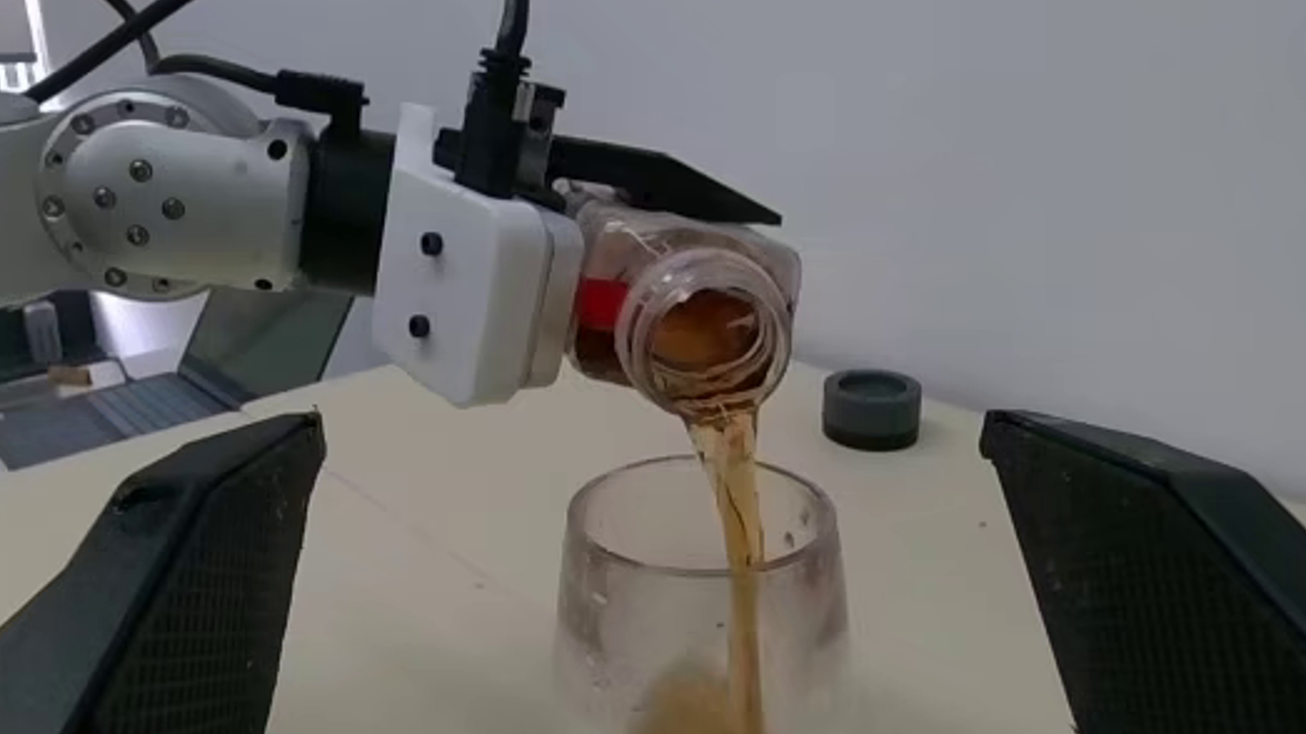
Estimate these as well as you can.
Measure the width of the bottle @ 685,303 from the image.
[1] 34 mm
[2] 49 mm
2
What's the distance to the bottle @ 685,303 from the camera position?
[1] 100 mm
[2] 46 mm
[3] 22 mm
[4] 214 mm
4
